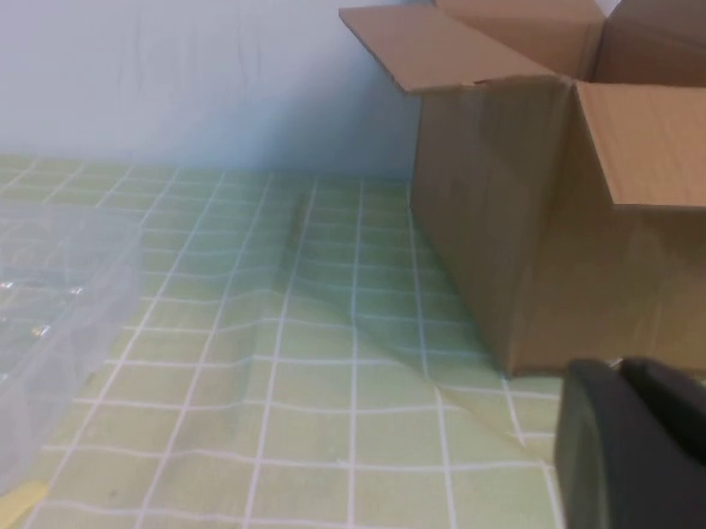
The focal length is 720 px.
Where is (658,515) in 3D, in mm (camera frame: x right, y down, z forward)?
(29, 24, 70)

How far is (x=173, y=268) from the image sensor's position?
0.543m

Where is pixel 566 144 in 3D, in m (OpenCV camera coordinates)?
(0.107, -0.060, 0.370)

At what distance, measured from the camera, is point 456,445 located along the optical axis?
0.376 meters

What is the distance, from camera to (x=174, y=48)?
2.237ft

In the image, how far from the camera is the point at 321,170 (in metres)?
0.750

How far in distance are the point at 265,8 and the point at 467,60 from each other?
1.042ft

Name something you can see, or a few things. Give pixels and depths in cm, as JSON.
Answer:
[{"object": "open cardboard box", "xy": [562, 203], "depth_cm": 38.6}, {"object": "plain pale wall", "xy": [179, 72], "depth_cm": 69.4}]

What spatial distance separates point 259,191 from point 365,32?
0.247 m

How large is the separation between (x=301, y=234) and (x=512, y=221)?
0.771 feet

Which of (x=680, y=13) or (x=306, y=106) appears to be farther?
(x=306, y=106)

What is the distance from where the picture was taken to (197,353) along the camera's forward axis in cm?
44.3

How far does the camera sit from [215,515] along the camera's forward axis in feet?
1.077

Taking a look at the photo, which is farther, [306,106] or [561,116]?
[306,106]

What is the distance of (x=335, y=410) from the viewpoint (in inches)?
15.60

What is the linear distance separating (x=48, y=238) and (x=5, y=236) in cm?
2.9

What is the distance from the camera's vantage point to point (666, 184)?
316mm

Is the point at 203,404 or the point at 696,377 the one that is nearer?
the point at 203,404
